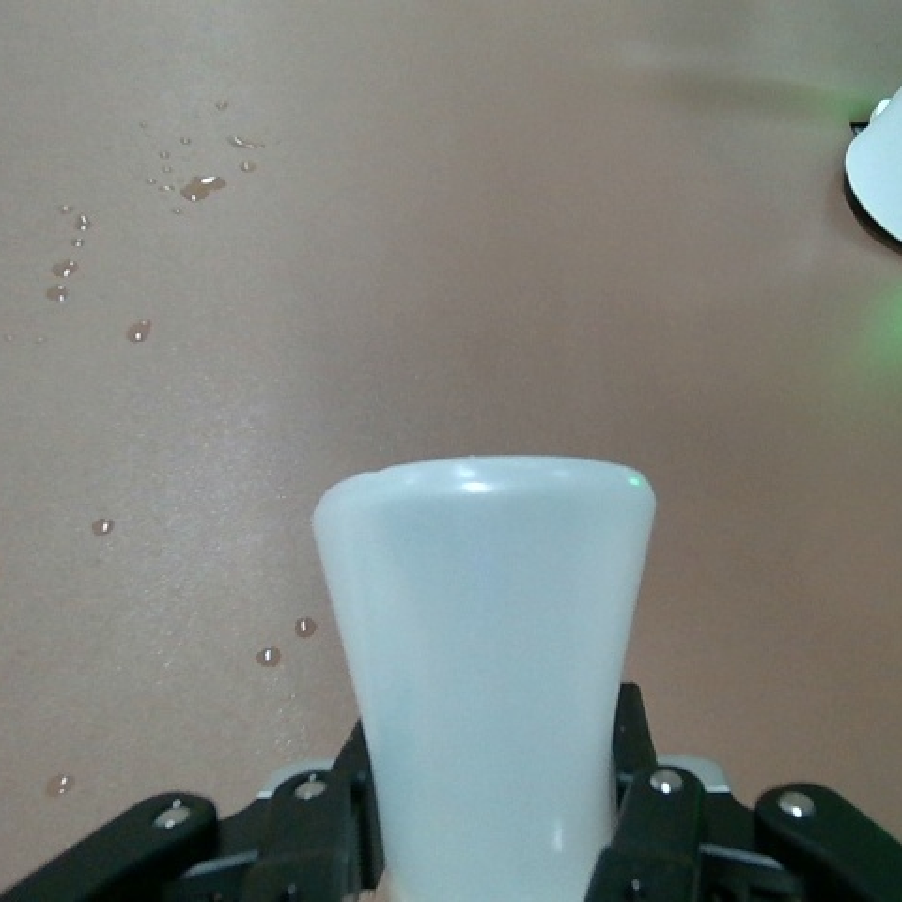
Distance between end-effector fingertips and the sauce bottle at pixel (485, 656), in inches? 1.8 inches
